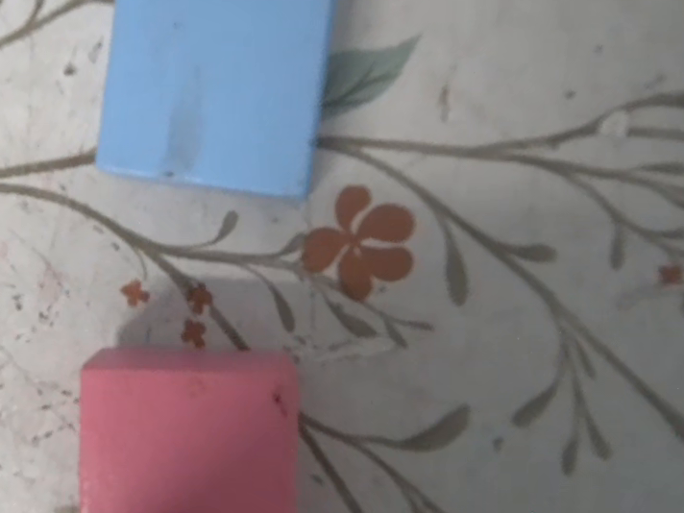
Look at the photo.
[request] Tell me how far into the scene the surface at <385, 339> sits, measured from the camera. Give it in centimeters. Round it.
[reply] Somewhere near 10 centimeters.
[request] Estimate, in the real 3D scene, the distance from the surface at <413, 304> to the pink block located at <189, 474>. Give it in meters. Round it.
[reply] Straight line: 0.04 meters.
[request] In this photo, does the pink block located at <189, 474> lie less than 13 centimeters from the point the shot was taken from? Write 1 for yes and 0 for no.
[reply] 1
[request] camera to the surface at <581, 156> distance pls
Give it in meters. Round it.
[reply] Depth: 0.10 meters.
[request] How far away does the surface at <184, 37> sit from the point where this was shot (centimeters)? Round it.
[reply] 8 centimeters.
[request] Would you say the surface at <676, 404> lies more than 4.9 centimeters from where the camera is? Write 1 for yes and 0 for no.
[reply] 1
